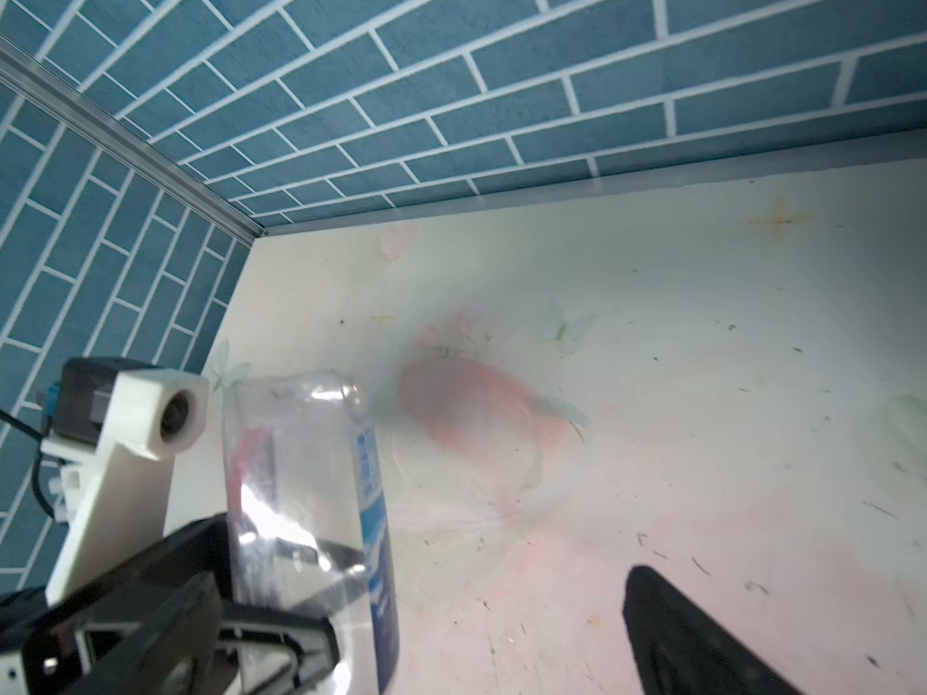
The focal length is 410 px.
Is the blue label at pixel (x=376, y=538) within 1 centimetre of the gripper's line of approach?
No.
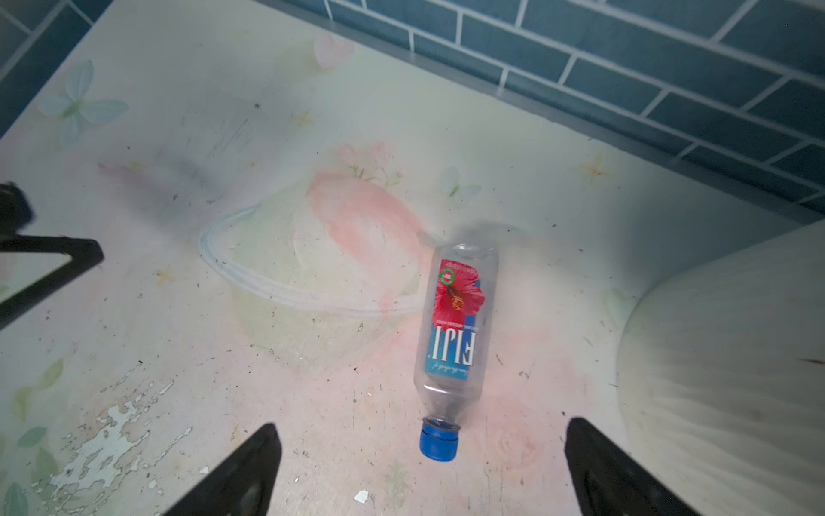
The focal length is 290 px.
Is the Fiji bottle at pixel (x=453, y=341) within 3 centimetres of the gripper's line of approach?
No.
